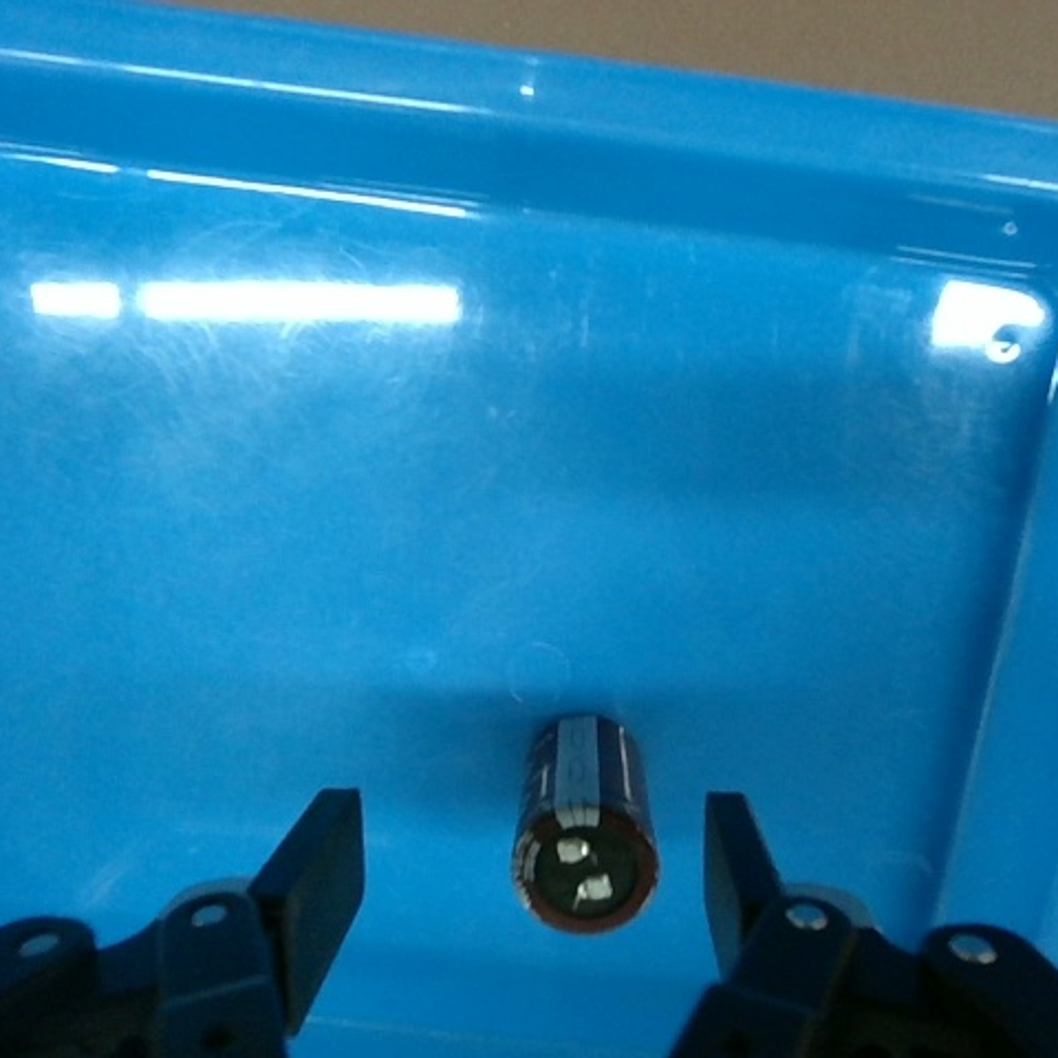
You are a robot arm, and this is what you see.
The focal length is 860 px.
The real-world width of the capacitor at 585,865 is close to 1.1 inches.
